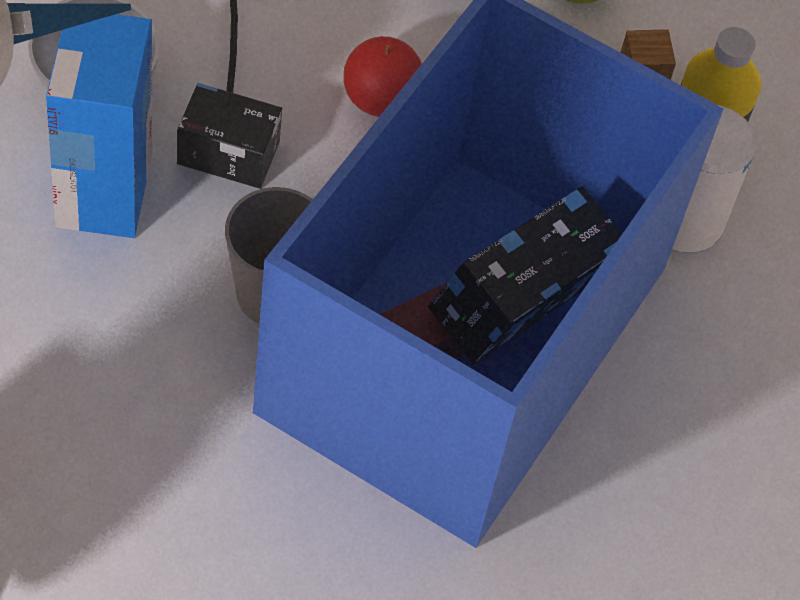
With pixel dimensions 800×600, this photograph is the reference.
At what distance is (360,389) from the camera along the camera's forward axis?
5.153 feet

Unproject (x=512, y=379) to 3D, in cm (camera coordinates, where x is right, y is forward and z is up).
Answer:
(8.8, 173.0, -6.2)

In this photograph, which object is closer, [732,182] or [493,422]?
[493,422]

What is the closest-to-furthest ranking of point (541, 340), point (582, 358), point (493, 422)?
point (493, 422), point (582, 358), point (541, 340)

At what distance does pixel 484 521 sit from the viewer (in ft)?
5.314

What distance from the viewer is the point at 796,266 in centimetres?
181.3

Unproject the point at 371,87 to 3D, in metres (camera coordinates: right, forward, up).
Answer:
(-0.023, 1.806, 0.173)

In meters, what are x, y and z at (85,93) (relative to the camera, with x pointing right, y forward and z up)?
(-0.229, 1.620, 0.151)

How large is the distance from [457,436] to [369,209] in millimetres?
208

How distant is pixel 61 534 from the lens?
64.16 inches

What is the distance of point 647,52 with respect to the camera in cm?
186.7

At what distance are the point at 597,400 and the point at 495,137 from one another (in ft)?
0.748

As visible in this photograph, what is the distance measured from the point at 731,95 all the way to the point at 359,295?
1.090ft

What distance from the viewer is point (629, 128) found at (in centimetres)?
167.6

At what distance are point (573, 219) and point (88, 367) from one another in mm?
387

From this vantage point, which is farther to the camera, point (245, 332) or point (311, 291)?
point (245, 332)

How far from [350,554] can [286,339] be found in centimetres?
17.9

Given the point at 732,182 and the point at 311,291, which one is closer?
the point at 311,291

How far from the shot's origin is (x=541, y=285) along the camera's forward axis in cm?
164.0

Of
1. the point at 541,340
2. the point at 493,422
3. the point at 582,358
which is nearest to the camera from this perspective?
the point at 493,422

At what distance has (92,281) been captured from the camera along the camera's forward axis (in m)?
1.744

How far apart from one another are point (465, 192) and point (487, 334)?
20.5 centimetres

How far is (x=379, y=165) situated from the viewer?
161.6cm
